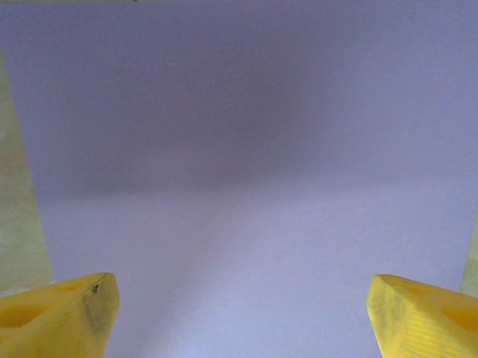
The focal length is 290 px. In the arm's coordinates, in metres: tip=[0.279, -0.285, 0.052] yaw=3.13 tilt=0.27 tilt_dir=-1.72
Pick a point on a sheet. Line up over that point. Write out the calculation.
Sheet: pixel (246, 186)
Going straight down, the gripper lands at: (239, 223)
Error right in the image ≈ 0.003 m
Error up in the image ≈ 0.018 m
Image right, in the arm's axes = (cos(yaw), sin(yaw)) = (cos(3.13), sin(3.13)) = (-1.000, 0.012)
Image up, in the arm's axes = (-sin(yaw), cos(yaw)) = (-0.012, -1.000)
Move = error right · image right + error up · image up = 0.003 · (-1.000, 0.012) + 0.018 · (-0.012, -1.000) = (-0.003, -0.018) m
Target = tip + move = (0.279, -0.285) + (-0.003, -0.018) = (0.276, -0.303) m
Distance to move = √((-0.003)² + (-0.018)²) = 0.018 m
Already lined up (within 0.02 m)? 0.018 < 0.02, so yes
